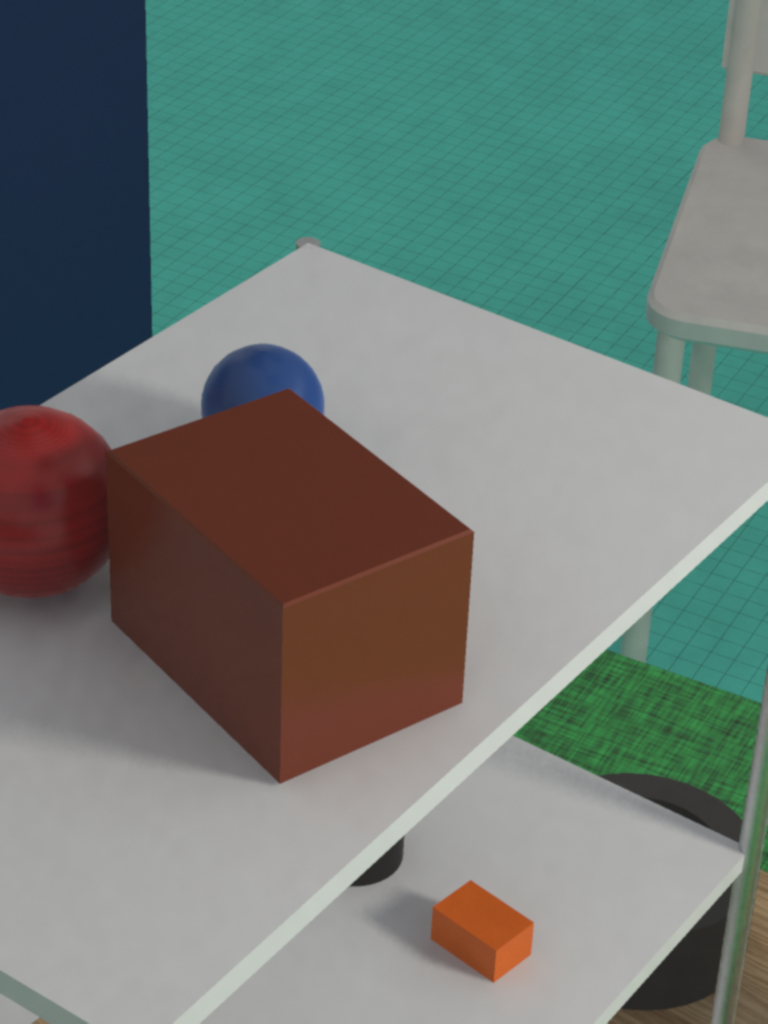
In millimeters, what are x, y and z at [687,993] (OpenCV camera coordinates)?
(139, 220, 1112)

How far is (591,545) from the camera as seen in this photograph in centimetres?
75.7

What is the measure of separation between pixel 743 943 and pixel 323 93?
2.980m

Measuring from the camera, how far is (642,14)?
161.50 inches

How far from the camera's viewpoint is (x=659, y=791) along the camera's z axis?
3.824 ft

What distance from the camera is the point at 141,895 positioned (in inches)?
24.44

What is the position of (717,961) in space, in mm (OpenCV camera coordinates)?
(153, 206, 1111)

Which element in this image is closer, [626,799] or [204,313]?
[204,313]

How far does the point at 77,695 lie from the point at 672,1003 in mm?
509

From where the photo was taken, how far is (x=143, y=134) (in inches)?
94.58

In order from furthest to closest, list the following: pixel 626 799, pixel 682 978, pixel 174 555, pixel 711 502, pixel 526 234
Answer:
pixel 526 234
pixel 682 978
pixel 626 799
pixel 711 502
pixel 174 555

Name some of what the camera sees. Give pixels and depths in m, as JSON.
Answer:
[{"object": "box", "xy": [288, 580], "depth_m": 0.633}, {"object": "block", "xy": [482, 931], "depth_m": 0.854}]

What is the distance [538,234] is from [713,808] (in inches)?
92.13

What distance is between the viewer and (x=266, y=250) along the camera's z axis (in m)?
3.366

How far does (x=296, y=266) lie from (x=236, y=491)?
0.813 ft

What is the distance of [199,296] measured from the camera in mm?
3253

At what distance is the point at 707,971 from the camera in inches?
43.69
